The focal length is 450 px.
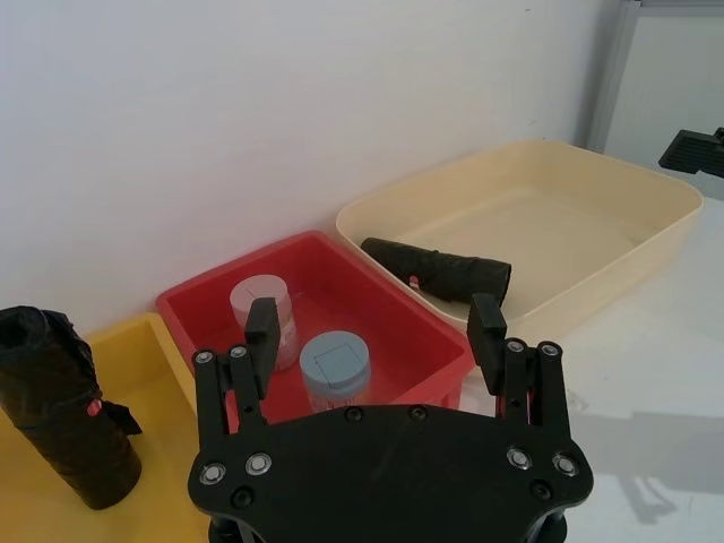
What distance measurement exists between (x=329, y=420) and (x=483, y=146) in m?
0.62

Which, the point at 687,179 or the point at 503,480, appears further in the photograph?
the point at 687,179

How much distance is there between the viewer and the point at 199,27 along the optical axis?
1.137 ft

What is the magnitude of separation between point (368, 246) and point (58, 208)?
0.30 meters

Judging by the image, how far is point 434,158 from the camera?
0.60m

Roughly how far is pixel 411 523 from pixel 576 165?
60.6cm

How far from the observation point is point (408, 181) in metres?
0.55

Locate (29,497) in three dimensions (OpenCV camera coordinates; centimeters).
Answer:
(-25.5, 17.3, 34.0)

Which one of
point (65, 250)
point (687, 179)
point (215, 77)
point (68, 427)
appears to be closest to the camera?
point (68, 427)

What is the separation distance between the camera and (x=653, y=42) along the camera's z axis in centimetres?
70.8

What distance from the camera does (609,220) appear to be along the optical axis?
57.1 cm

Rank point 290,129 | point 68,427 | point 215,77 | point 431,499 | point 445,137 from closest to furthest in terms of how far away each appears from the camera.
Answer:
point 431,499 → point 68,427 → point 215,77 → point 290,129 → point 445,137

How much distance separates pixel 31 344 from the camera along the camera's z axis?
24.1 centimetres

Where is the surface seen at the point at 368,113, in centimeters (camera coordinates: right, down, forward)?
(0.8, -17.7, 49.6)

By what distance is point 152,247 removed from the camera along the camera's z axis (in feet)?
1.29

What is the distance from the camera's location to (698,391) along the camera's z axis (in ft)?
1.22

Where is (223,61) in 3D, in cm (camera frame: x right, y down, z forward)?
(-11.5, -17.6, 37.0)

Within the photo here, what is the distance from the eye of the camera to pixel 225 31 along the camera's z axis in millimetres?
360

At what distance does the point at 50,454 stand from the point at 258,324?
0.748 ft

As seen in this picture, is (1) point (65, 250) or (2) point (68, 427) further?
(1) point (65, 250)

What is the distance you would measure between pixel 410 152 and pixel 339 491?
0.52m

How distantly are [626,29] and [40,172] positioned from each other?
0.85m

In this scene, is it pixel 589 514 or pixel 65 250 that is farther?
pixel 65 250
